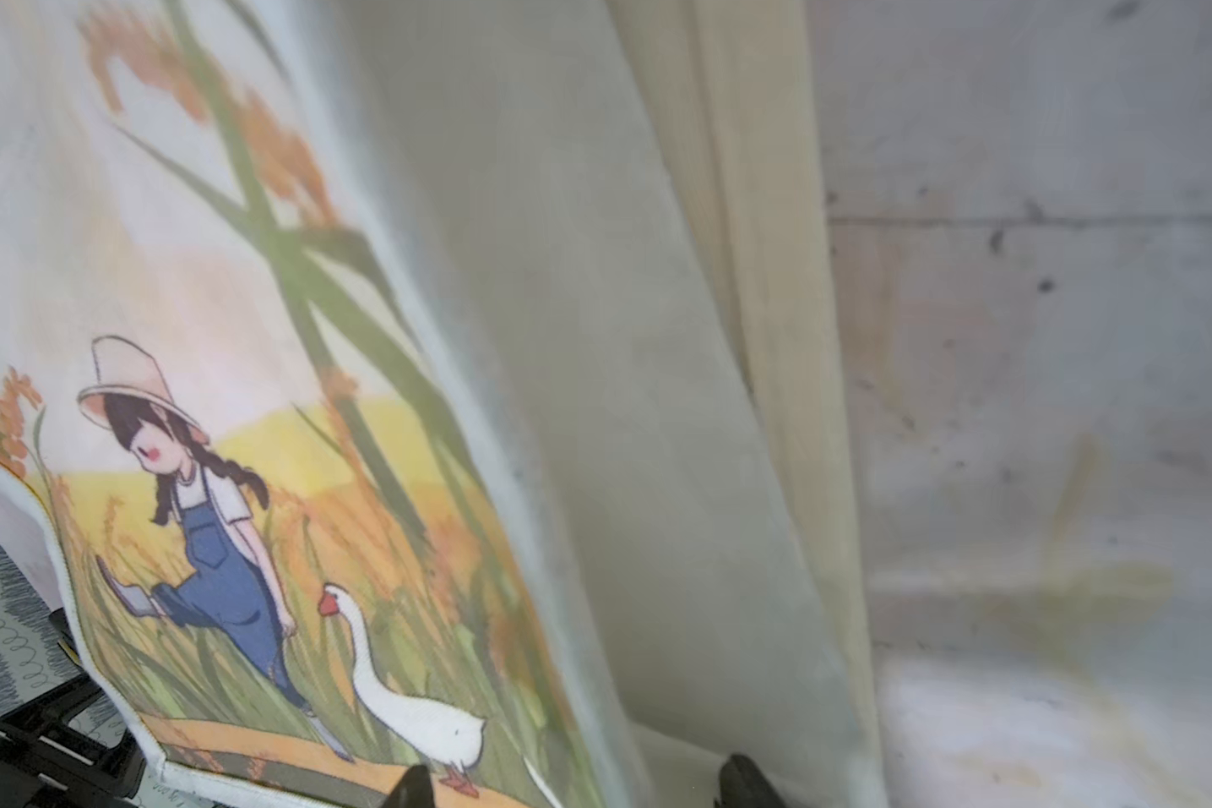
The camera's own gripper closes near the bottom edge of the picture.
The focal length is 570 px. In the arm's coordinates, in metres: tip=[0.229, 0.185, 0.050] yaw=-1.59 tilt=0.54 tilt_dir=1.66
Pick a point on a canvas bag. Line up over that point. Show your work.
Canvas bag: at (84, 232)
Going straight down, the gripper lands at: (661, 645)
Gap right in the picture ≈ -0.111 m
Gap up in the picture ≈ 0.074 m
Picture right, in the arm's axes = (cos(yaw), sin(yaw)) = (cos(-1.59), sin(-1.59)) = (-0.019, -1.000)
Picture up, in the arm's axes = (-sin(yaw), cos(yaw)) = (1.000, -0.019)
Move = gap right × picture right + gap up × picture up = -0.111 × (-0.019, -1.000) + 0.074 × (1.000, -0.019) = (0.076, 0.110) m
Goal = tip + move = (0.229, 0.185) + (0.076, 0.110) = (0.305, 0.295) m
Length of the move = √(0.076² + 0.110²) = 0.134 m
Lined up before the move (within 0.02 m)? 0.134 ≥ 0.02, so no
